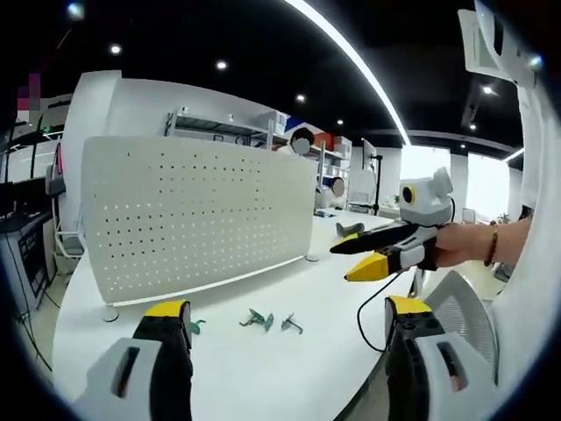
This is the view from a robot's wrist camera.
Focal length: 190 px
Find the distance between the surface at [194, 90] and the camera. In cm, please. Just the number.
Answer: 221.0
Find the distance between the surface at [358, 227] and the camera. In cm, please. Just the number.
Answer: 102.0
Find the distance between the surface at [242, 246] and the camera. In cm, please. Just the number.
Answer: 50.1
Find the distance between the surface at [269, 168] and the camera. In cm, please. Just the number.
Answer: 51.8
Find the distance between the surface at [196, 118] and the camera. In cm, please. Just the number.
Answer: 193.3
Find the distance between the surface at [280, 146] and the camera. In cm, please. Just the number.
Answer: 348.6
